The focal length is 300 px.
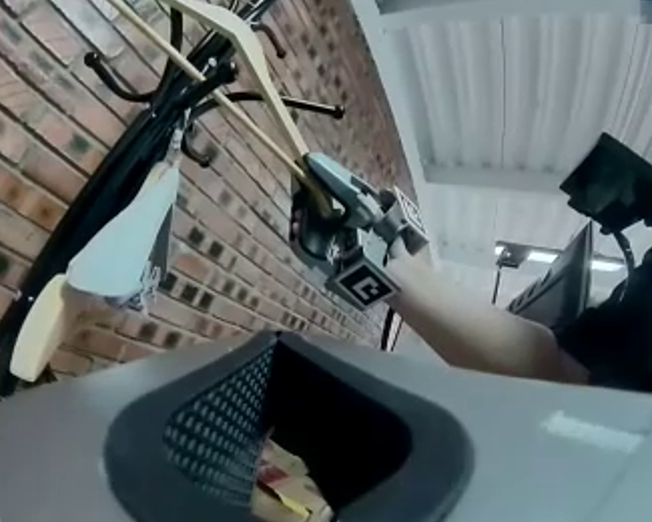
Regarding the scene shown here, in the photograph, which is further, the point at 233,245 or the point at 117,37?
the point at 233,245

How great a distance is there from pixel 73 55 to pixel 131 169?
325 millimetres

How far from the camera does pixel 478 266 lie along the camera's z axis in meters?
3.686

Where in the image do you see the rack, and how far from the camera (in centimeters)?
[115,185], 24.9 centimeters

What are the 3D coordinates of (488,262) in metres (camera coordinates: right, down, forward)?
(1.974, 0.074, 3.626)

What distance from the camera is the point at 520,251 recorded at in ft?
3.940

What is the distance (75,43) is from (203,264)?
21.61 inches

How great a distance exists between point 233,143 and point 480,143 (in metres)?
2.077

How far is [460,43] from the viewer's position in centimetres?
139.0

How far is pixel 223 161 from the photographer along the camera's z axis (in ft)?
2.187

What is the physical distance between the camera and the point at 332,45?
0.928 m

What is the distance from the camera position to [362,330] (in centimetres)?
182.0

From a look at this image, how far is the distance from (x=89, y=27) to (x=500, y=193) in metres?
2.685

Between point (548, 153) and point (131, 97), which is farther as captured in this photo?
point (548, 153)

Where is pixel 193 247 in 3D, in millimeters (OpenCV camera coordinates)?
(-305, -22, 663)

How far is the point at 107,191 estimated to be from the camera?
24.5cm

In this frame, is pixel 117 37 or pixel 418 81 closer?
pixel 117 37

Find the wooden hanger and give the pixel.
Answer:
(157,3)

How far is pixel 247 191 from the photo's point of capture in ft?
2.506
